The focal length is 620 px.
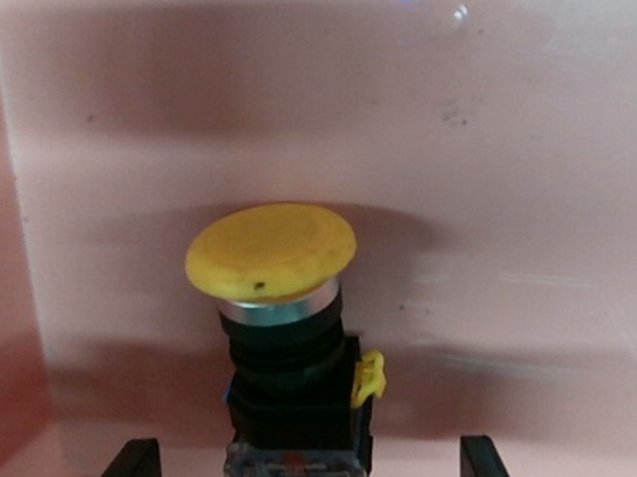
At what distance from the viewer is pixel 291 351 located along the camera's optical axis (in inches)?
5.58

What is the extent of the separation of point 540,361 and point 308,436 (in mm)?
66

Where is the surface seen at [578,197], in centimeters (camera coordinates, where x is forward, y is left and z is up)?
(14.5, -6.3, 1.0)

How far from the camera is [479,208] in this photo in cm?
15.0

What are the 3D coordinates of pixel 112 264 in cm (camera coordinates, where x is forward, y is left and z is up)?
(17.3, 5.6, -0.7)

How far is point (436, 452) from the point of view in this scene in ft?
0.602

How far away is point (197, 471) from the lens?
20.0cm

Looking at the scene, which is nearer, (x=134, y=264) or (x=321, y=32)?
(x=321, y=32)

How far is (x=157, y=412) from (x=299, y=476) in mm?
57

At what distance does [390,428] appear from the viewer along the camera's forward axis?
18.2 centimetres

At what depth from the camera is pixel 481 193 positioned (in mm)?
149

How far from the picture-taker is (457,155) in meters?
0.146

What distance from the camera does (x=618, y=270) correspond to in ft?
0.496

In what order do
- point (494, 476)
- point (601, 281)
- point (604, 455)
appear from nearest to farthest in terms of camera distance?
1. point (494, 476)
2. point (601, 281)
3. point (604, 455)

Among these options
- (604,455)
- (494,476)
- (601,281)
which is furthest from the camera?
(604,455)

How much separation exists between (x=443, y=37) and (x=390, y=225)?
4.7 cm

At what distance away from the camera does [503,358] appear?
16.6 centimetres

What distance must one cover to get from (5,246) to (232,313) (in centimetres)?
7.2

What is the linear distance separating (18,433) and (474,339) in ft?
0.440

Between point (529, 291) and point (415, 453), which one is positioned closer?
point (529, 291)

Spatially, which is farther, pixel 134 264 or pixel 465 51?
pixel 134 264

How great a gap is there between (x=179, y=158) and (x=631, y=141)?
4.27 inches

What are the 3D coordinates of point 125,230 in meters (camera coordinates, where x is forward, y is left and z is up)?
(0.168, 0.051, 0.002)
